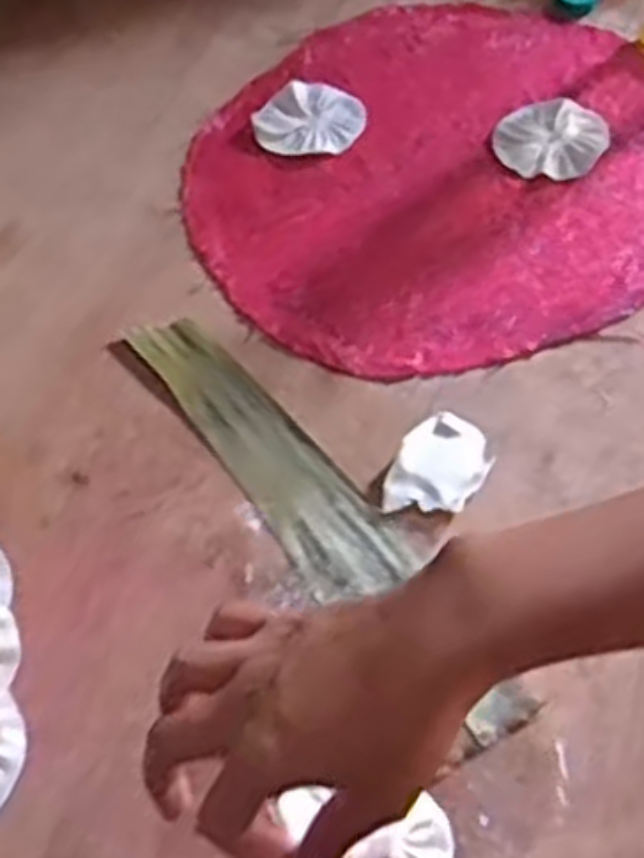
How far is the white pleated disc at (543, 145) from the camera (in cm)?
81.0
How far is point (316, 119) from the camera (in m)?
0.83
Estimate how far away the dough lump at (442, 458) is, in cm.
64.0
